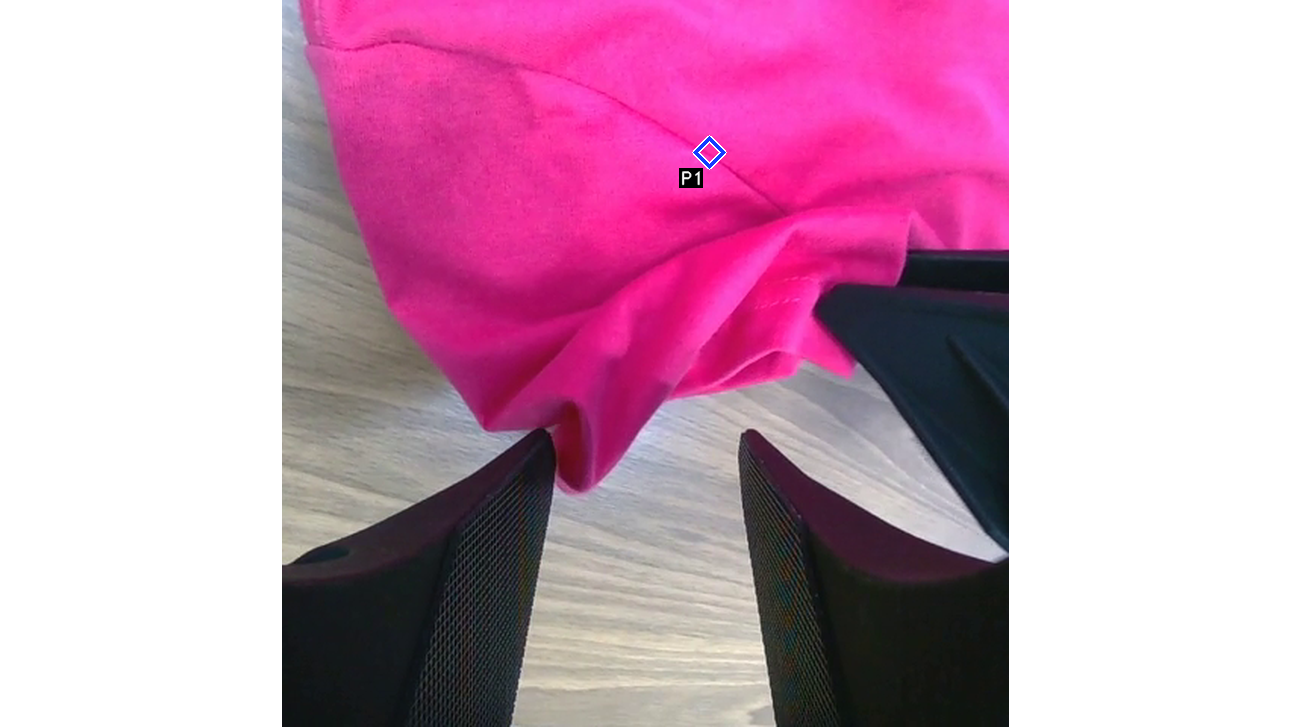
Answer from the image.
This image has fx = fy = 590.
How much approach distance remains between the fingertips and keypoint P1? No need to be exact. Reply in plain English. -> 6cm more.
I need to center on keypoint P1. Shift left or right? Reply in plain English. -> Going by the photo, right.
